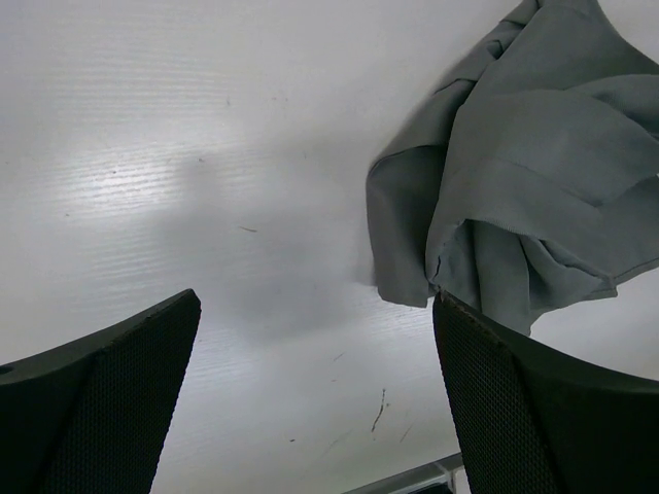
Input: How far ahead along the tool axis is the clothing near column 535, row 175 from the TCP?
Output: 13.1 cm
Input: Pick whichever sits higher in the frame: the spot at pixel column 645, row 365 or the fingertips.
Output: the fingertips
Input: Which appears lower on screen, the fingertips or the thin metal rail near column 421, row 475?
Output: the thin metal rail near column 421, row 475
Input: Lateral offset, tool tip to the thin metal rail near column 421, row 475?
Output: 9.3 cm right
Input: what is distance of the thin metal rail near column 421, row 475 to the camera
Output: 37.7 cm
